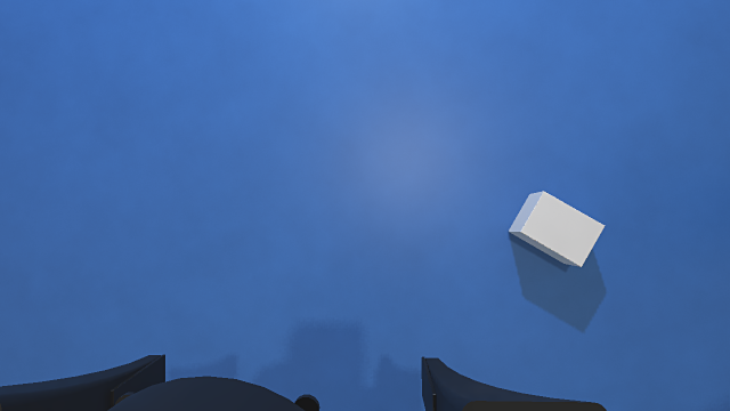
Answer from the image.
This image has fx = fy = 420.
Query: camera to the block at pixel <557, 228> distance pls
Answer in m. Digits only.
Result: 0.289
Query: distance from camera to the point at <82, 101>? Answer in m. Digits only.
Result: 0.335
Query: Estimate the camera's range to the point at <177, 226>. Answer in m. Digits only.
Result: 0.327
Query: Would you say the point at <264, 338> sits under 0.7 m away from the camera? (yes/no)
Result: Yes.
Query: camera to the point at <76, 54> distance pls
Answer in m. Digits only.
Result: 0.337
